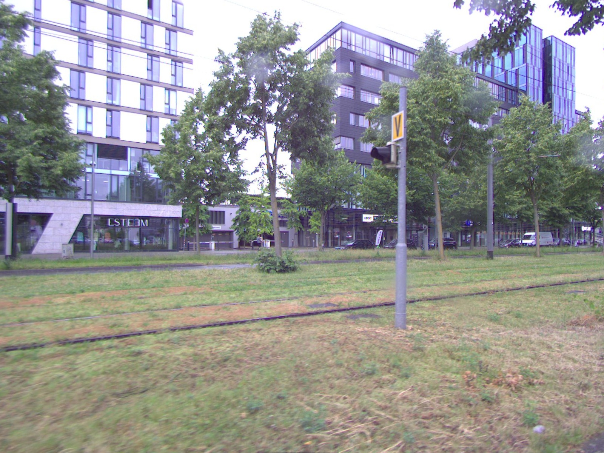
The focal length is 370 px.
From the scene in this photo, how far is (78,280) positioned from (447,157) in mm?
18105

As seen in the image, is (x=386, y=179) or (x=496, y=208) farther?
(x=496, y=208)

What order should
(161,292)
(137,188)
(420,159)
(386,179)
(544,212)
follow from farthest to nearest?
(544,212) → (137,188) → (386,179) → (420,159) → (161,292)

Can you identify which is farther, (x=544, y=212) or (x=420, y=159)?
(x=544, y=212)

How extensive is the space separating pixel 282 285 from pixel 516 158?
21257 mm

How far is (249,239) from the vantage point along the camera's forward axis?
56201 millimetres

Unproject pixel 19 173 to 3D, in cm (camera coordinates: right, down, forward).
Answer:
(-1416, -254, 1856)

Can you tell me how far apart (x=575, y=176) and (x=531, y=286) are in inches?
995

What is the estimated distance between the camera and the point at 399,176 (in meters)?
5.60

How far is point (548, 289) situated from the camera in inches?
367

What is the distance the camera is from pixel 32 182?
2115cm

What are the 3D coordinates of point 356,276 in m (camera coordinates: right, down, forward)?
(1.67, 1.48, 11.44)

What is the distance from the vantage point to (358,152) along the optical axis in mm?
50024

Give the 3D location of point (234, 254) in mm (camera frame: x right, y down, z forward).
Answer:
(-4440, 1744, 24238)

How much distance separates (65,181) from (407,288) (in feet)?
64.2

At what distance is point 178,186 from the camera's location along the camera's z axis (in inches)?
892

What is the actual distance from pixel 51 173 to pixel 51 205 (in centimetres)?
1591

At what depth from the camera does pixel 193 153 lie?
77.1 feet

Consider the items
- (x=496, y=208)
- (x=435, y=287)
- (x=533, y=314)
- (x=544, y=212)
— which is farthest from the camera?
(x=544, y=212)

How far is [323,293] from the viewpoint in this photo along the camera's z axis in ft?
27.0

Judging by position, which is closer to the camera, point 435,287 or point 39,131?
point 435,287

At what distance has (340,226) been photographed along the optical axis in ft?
175

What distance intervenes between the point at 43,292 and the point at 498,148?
27.4 meters
